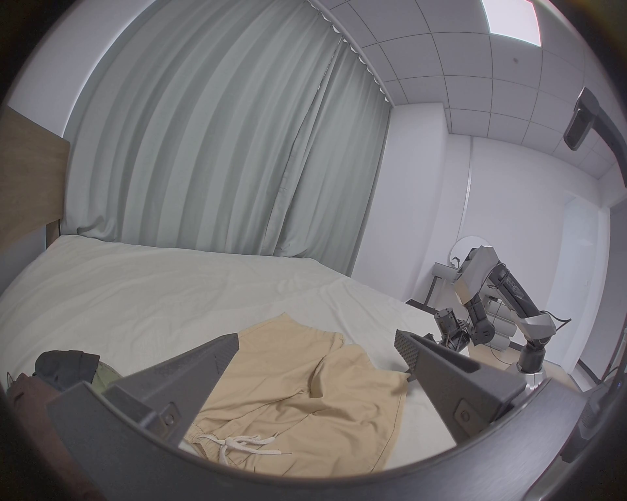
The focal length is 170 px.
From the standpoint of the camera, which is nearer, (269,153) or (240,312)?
(240,312)

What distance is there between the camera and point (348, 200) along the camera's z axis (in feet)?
6.26

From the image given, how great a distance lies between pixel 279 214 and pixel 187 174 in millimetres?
716

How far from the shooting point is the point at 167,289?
1.497 ft

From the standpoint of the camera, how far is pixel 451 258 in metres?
2.05

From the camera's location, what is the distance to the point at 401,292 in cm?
200.5

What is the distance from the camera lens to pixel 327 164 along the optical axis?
1.52 m

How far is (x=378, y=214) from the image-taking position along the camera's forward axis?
7.143 feet

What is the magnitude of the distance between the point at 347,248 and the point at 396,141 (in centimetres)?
170.6

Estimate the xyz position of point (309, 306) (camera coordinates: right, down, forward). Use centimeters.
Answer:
(-1.8, 23.6, 70.3)

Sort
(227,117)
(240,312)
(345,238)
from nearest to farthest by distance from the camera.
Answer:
(240,312) → (227,117) → (345,238)

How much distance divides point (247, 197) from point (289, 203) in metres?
0.35

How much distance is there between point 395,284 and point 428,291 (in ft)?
2.26

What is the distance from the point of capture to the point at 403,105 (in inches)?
75.21

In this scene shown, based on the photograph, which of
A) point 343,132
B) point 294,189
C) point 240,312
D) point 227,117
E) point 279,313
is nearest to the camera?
point 240,312

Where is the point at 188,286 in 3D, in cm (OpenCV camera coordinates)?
(-45.9, 13.2, 53.2)

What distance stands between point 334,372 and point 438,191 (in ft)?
8.60

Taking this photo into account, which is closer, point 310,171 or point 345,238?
point 310,171

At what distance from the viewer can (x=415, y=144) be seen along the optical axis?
1.87 m

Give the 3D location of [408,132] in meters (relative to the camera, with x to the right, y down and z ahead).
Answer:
(1.344, -1.673, 1.898)

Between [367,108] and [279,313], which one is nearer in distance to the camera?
[279,313]

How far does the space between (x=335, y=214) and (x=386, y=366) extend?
5.294 ft

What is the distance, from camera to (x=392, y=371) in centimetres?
35.6
